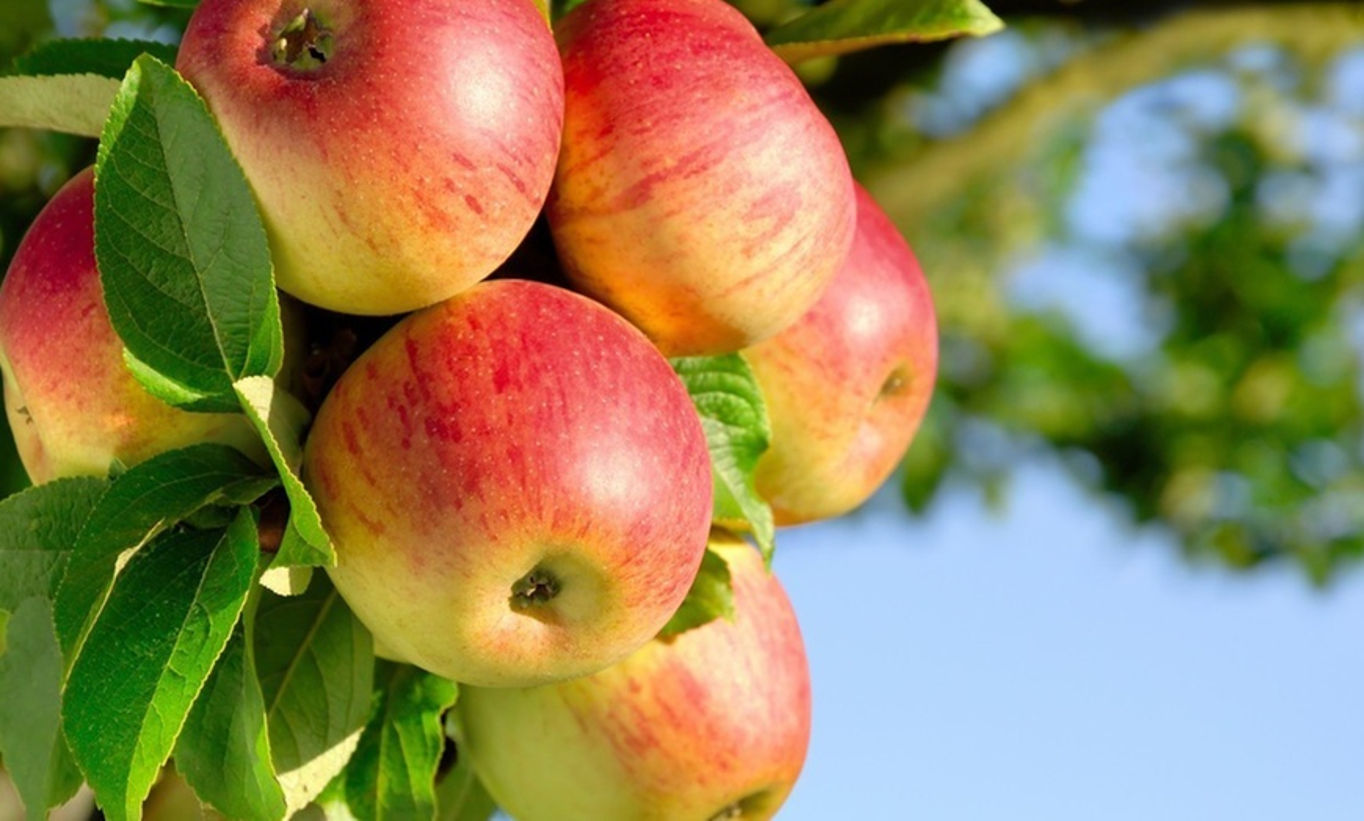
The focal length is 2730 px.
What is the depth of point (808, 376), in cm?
60.3
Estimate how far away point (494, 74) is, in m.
0.492
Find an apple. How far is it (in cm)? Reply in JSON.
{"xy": [513, 486], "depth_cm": 48.6}
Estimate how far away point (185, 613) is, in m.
0.492
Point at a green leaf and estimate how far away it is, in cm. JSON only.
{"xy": [182, 246], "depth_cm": 49.9}
